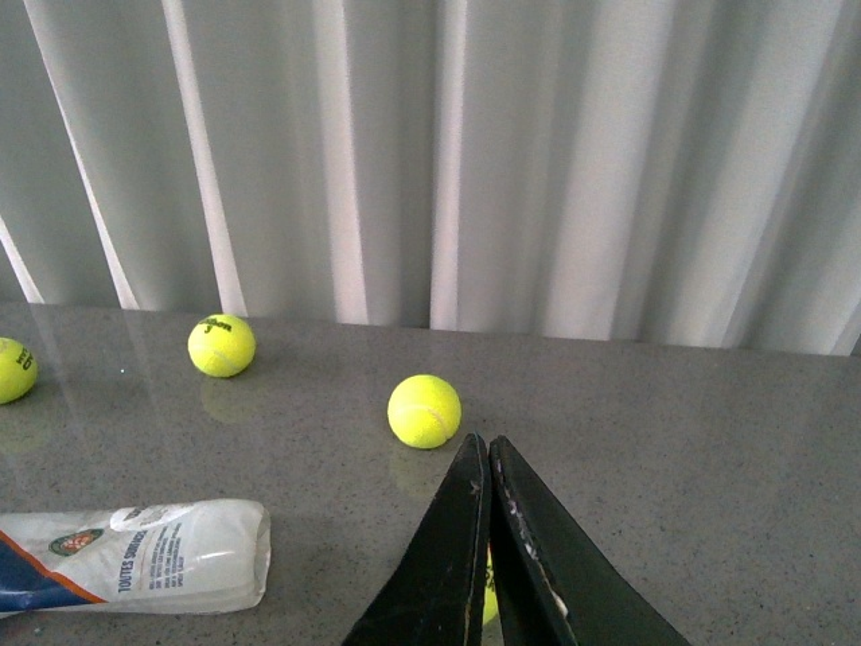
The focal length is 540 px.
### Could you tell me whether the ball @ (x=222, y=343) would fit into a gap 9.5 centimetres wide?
Yes

